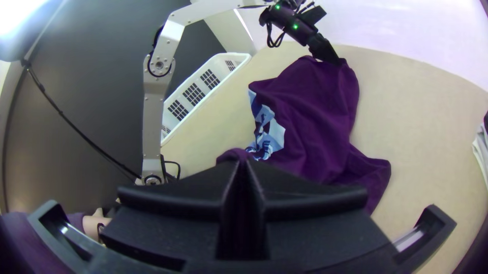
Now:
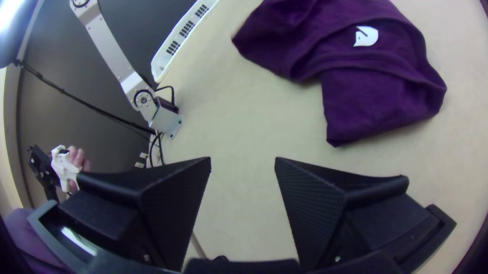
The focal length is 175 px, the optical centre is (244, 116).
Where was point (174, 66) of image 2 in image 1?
[179, 134]
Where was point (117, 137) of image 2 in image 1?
[104, 170]
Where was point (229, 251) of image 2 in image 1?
out of view
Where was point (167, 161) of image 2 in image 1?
hidden
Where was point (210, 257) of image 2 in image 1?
out of view
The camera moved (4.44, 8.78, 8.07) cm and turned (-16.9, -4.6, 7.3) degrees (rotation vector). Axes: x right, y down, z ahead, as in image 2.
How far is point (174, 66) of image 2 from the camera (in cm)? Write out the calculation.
In image 1: (179, 134)
Lens distortion: too large to triangulate
Depth by eye ≈ 54.6 cm
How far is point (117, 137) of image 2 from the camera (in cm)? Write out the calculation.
In image 1: (104, 170)
Lens distortion: too large to triangulate
Depth by eye ≈ 146.1 cm
